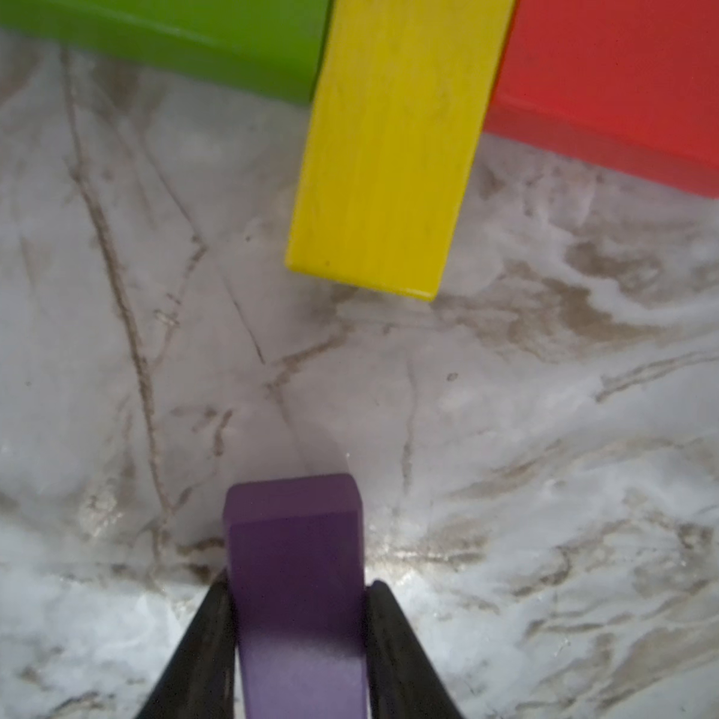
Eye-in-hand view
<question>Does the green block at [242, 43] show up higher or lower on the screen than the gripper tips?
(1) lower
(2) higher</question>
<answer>(2) higher</answer>
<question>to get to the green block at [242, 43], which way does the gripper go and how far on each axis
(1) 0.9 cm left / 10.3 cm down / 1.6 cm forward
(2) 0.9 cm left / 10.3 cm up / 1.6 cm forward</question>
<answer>(2) 0.9 cm left / 10.3 cm up / 1.6 cm forward</answer>
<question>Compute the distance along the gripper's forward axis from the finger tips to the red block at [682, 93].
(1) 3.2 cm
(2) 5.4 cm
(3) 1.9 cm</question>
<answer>(3) 1.9 cm</answer>
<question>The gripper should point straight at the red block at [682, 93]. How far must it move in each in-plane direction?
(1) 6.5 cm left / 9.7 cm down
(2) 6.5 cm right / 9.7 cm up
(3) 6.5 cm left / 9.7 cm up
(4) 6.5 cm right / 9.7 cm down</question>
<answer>(2) 6.5 cm right / 9.7 cm up</answer>
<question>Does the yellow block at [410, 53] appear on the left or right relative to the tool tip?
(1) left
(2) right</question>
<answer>(2) right</answer>
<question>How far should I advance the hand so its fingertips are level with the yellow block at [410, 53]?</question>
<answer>1.7 cm</answer>
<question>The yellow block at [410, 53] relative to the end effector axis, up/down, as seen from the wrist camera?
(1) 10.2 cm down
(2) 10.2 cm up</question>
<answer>(2) 10.2 cm up</answer>
